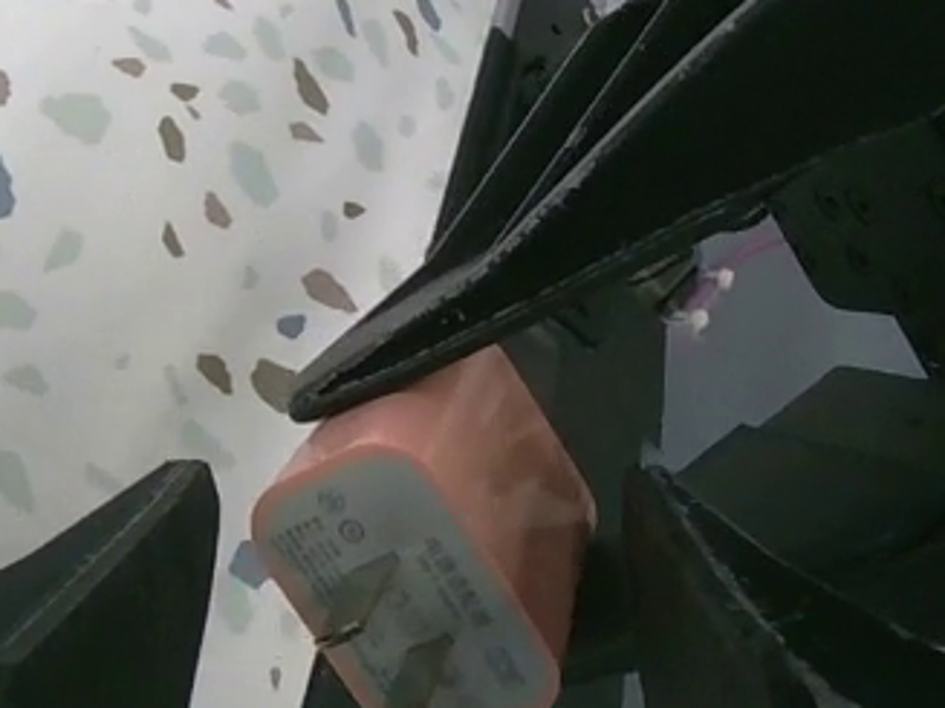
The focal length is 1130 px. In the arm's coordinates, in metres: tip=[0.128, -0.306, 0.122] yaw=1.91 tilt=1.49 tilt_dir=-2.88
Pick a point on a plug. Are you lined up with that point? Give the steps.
Plug: pixel (423, 527)
Going straight down, the gripper lands at: (415, 484)
Offset right in the picture ≈ -0.006 m
Offset up in the picture ≈ -0.010 m
Picture right, in the arm's axes = (cos(yaw), sin(yaw)) = (cos(1.91), sin(1.91)) = (-0.333, 0.943)
Picture up, in the arm's axes = (-sin(yaw), cos(yaw)) = (-0.943, -0.333)
Move = offset right × picture right + offset up × picture up = -0.006 × (-0.333, 0.943) + (-0.010) × (-0.943, -0.333) = (0.011, -0.002) m
Target = tip + move = (0.128, -0.306) + (0.011, -0.002) = (0.139, -0.308) m
Distance to move = √(0.011² + (-0.002)²) = 0.011 m
Lined up (within 0.02 m)? 0.011 < 0.02, so yes
